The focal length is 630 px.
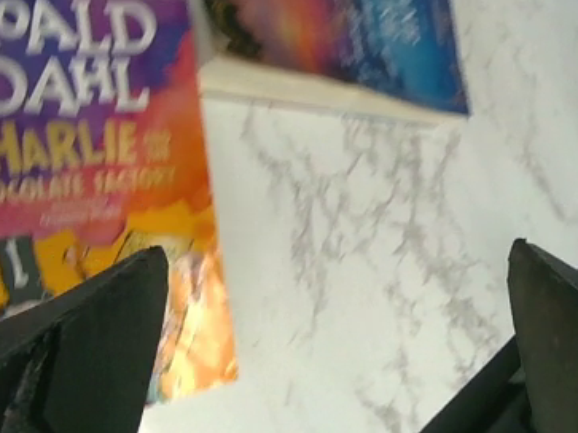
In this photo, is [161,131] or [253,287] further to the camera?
[253,287]

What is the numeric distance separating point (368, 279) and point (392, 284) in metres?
0.021

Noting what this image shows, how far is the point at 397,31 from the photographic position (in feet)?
1.332

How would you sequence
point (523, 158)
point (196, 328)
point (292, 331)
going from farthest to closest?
point (523, 158)
point (292, 331)
point (196, 328)

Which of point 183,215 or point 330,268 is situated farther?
point 330,268

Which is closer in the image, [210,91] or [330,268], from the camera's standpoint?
[210,91]

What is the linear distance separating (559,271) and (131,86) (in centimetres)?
23.8

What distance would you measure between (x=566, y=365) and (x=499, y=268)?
0.391m

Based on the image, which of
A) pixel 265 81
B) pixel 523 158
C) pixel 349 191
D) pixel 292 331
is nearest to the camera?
pixel 265 81

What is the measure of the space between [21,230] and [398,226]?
24.1 centimetres

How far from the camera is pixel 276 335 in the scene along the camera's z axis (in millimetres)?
360

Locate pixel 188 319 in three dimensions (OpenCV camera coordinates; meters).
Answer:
(-0.047, 0.049, 0.307)

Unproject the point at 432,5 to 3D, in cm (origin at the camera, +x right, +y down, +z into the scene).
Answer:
(10.3, -15.1, 43.2)

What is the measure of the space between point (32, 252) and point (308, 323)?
16.2 centimetres

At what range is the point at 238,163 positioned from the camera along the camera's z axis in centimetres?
35.9

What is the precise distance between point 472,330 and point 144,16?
0.311 meters

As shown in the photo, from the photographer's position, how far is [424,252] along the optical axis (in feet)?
1.430

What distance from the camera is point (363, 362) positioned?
392 millimetres

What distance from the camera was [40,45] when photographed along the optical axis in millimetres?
286

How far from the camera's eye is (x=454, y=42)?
43.9 centimetres

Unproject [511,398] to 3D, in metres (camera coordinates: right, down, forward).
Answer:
(0.171, 0.140, 0.471)

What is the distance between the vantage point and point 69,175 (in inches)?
11.31

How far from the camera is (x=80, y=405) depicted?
105 mm
